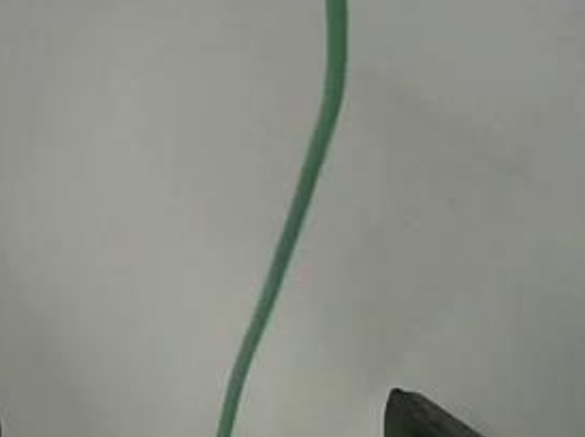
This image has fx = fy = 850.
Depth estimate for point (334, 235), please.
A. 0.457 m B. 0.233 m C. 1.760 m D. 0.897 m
B
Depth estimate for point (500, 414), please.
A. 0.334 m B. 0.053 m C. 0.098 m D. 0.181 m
D
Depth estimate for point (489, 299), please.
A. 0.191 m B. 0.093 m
A
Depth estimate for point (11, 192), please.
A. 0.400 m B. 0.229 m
A
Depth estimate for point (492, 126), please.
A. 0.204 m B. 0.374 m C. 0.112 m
A
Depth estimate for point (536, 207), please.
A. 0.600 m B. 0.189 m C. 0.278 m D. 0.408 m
B
